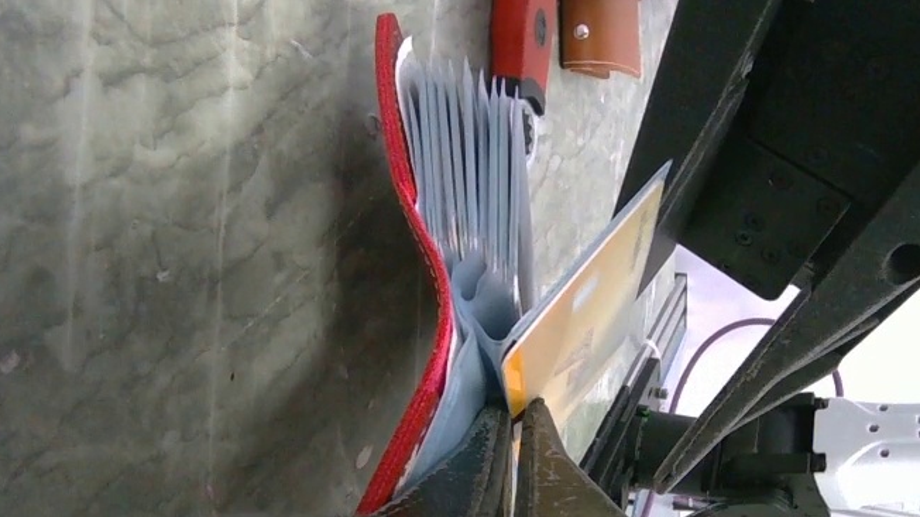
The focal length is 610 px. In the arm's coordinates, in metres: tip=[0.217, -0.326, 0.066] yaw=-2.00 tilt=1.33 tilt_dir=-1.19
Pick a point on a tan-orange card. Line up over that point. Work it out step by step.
Tan-orange card: at (586, 300)
Spot straight below the gripper: (341, 393)
Gap right in the picture ≈ -0.004 m
Gap up in the picture ≈ 0.028 m
Picture right, in the arm's axes = (cos(yaw), sin(yaw)) = (cos(-2.00), sin(-2.00)) = (-0.416, -0.909)
Picture up, in the arm's axes = (-sin(yaw), cos(yaw)) = (0.909, -0.416)
Move = gap right · picture right + gap up · picture up = -0.004 · (-0.416, -0.909) + 0.028 · (0.909, -0.416) = (0.027, -0.008) m
Goal = tip + move = (0.217, -0.326) + (0.027, -0.008) = (0.244, -0.334) m
Length of the move = √(0.027² + (-0.008)²) = 0.028 m
Lined up already (within 0.02 m)? 0.028 ≥ 0.02, so no
